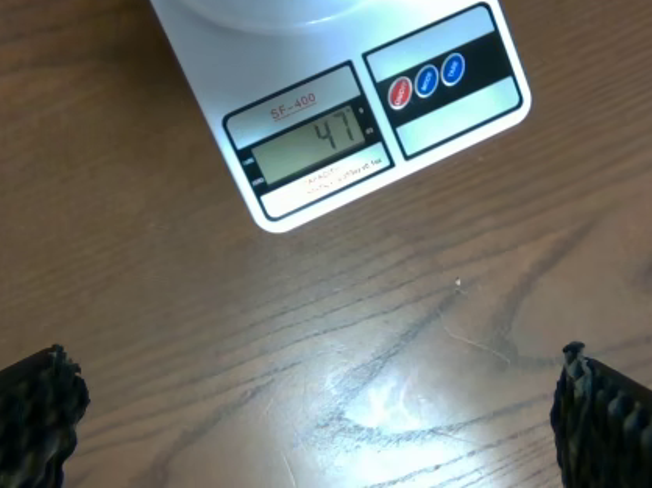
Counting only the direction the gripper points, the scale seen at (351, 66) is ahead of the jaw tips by 17 cm.
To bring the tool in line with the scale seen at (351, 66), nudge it right.
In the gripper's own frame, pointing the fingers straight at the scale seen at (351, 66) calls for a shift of 1 cm right and 3 cm up.
